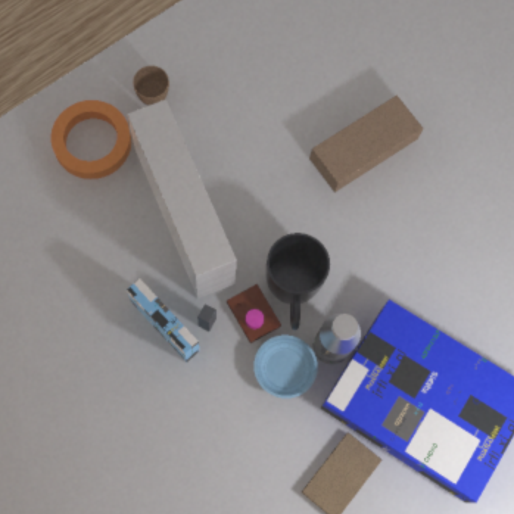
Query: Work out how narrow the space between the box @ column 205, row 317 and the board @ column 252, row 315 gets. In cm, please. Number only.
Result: 2.4
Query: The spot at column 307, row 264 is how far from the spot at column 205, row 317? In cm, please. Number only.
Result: 17.5
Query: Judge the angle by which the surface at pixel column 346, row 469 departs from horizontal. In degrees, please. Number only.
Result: 0
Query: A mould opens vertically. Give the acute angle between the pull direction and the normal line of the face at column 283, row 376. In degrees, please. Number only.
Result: 0
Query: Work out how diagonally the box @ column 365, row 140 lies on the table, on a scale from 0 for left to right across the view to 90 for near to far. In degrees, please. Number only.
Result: 34
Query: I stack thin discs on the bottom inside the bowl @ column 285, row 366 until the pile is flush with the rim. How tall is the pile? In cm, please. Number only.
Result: 1.7
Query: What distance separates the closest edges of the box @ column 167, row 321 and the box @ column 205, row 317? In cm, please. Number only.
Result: 2.1
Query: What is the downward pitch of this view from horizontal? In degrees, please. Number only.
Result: 74
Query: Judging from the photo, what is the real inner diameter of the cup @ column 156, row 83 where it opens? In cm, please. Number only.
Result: 4.9
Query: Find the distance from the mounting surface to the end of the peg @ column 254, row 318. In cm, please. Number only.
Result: 1.4
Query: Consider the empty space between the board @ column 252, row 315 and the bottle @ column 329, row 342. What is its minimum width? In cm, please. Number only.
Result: 4.8
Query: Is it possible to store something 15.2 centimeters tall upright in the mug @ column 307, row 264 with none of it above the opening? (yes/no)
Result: no
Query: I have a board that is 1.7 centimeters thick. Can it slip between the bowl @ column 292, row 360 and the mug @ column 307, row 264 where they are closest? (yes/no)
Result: no
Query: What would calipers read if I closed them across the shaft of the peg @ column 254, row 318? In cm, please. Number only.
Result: 2.4
